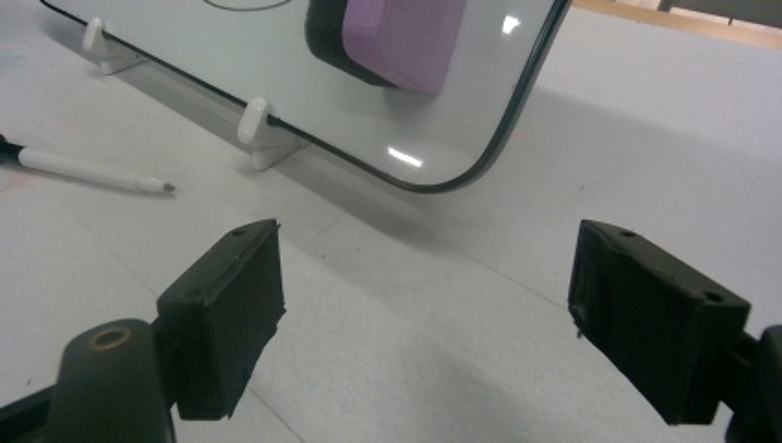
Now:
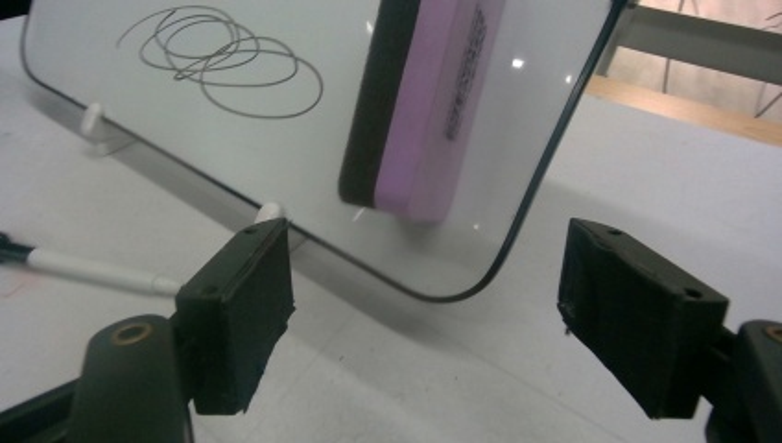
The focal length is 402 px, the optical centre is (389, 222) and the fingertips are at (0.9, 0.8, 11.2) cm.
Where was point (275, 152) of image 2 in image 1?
[261, 45]
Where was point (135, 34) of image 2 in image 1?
out of view
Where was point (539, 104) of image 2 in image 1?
out of view
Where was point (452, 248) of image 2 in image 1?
[446, 131]
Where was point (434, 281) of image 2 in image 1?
[424, 167]
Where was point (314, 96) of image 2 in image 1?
out of view
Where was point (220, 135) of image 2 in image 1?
[209, 34]
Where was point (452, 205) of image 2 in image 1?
[446, 82]
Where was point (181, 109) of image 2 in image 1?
[174, 12]
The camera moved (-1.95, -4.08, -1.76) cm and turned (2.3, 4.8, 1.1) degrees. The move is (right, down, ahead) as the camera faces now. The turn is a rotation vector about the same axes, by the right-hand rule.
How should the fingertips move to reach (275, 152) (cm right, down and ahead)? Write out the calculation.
Same point in image 1: (261, 45)
Lens distortion: small
With the camera's turn undone = (261, 45) rotated by (-2.3, -4.8, -1.1) degrees = (222, 62)
Parallax in y = 62 − 152 = -90 px
Pixels from centre = 62 − 222 = -160 px
Depth = (focal length × move down − pixels from centre × move ahead) / parallax = (402 × (-4.08) − (-160) × (-1.76)) / (-90) = (-1640.16 − 281.6) / (-90) = -1921.76 / (-90) = 21.4 cm
Right of the camera = (x − centre x) × depth / focal length = (275 − 389) × 21.4 / 402 = -6.1 cm
Down from the camera = (y − centre y) × depth / focal length = (152 − 222) × 21.4 / 402 = -3.7 cm
Offset = (right, down, depth) − fingertips = (-6.1, -3.7, 21.4) − (0.9, 0.8, 11.2) = (-7.0, -4.5, 10.2) cm
Would the fingertips close on that exact spot? no
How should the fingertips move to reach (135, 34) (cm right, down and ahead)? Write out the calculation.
Same point in image 1: out of view, so can't triangulate
Depth by eye ≈ 25.7 cm
Right of the camera ≈ -16.4 cm
Down from the camera ≈ -12.2 cm
Offset = (right, down, depth) − fingertips = (-16.4, -12.2, 25.7) − (0.9, 0.8, 11.2) = (-17.3, -13.0, 14.5) cm
Would the fingertips close on that exact spot? no
